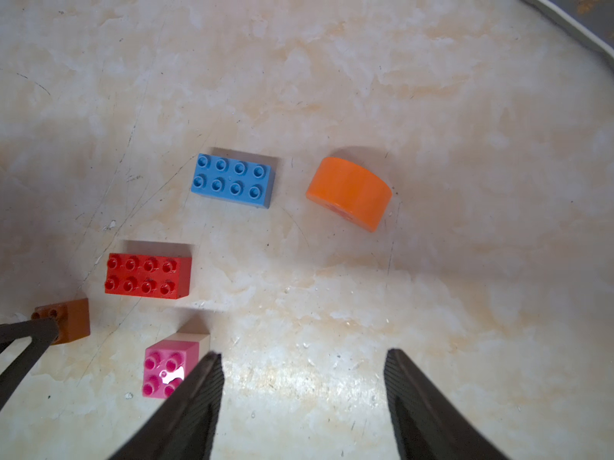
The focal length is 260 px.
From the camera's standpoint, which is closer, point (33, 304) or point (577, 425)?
point (577, 425)

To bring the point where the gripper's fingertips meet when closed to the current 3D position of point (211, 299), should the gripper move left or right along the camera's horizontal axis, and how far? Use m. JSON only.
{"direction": "left", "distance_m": 0.083}

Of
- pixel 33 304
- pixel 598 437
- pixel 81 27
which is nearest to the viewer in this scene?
pixel 598 437

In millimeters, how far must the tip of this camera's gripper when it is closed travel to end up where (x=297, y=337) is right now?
127

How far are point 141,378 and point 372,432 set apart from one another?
0.20 m

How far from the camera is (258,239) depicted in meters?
0.23

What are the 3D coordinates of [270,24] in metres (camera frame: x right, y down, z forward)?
(-0.035, -0.184, 0.243)

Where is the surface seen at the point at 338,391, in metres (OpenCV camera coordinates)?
(0.025, 0.123, 0.212)

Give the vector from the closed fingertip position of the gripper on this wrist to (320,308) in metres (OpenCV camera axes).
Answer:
(0.013, 0.012, 0.123)

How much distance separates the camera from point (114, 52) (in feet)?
0.83

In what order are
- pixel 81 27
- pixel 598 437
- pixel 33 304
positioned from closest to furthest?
1. pixel 598 437
2. pixel 33 304
3. pixel 81 27

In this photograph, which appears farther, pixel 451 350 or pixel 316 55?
pixel 316 55

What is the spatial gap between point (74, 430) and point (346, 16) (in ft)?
1.40

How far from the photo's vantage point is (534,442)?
0.20 meters

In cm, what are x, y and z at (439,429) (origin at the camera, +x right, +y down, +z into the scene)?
(3.1, 4.4, 6.2)

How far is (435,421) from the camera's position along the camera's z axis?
0.06 m

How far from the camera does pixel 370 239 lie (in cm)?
22.1

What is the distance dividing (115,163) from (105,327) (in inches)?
5.64

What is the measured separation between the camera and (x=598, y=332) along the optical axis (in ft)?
0.67

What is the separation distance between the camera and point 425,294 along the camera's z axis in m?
0.21

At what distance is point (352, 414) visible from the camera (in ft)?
0.69

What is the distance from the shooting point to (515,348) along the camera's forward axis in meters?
0.21

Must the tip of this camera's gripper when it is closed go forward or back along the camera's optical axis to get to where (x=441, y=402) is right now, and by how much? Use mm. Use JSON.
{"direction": "back", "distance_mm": 25}

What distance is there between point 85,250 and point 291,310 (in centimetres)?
20.2

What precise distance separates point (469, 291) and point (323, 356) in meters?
0.13

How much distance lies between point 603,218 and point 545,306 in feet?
0.27
